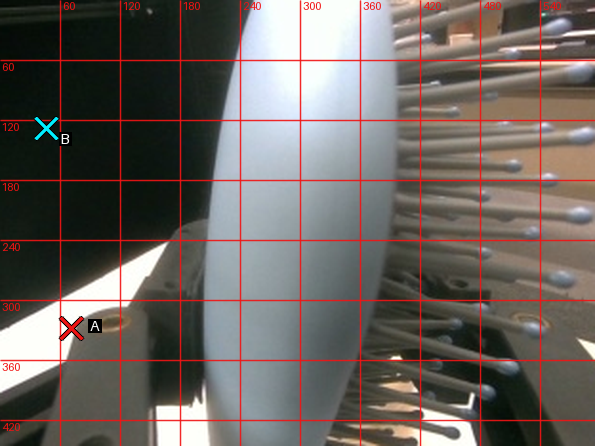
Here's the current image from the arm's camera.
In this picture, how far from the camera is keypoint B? 114.1 cm
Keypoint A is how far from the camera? 45.4 cm
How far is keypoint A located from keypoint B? 92.3 cm
